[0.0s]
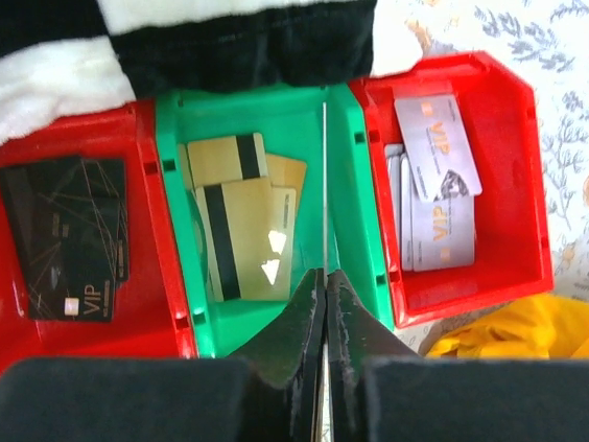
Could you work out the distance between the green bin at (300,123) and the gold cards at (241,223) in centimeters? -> Roughly 8.6 centimetres.
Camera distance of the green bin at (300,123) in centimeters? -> Roughly 33.9 centimetres.
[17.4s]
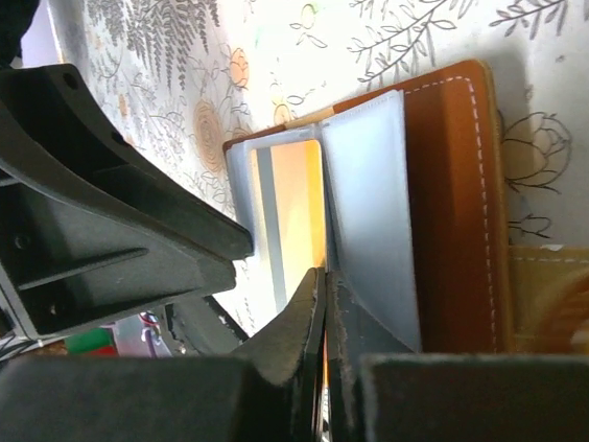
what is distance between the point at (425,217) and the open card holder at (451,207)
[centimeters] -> Roughly 0.9 centimetres.
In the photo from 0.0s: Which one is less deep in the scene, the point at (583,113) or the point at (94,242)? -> The point at (94,242).
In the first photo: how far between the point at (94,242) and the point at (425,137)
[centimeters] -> Roughly 25.1 centimetres.
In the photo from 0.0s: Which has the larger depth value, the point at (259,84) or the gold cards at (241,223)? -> The gold cards at (241,223).
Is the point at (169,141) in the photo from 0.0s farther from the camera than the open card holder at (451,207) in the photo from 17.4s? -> Yes.
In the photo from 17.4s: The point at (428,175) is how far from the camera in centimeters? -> Roughly 10.7 centimetres.
